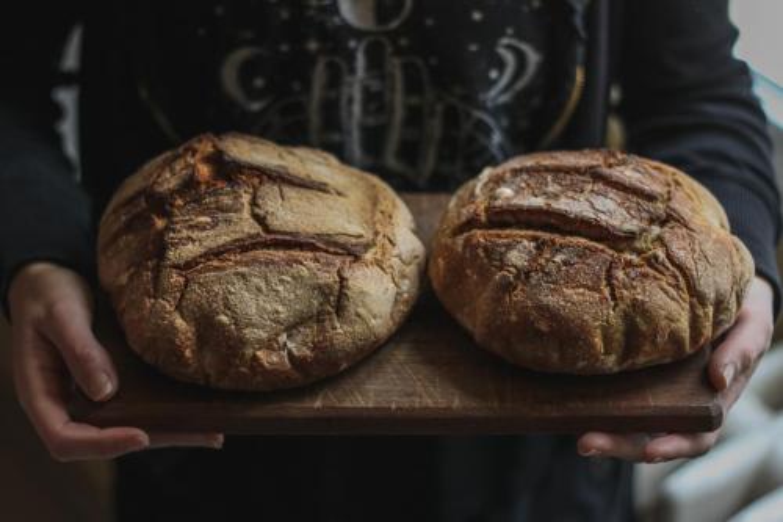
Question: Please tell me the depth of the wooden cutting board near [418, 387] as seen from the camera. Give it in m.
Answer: 0.910

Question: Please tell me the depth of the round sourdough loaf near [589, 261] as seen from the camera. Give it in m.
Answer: 0.895

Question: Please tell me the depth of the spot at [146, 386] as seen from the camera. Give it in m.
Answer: 0.909

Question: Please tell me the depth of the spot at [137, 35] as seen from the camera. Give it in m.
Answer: 1.046

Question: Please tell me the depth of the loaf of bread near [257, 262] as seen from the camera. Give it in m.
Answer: 0.896

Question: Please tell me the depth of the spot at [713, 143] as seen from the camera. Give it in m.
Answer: 1.065

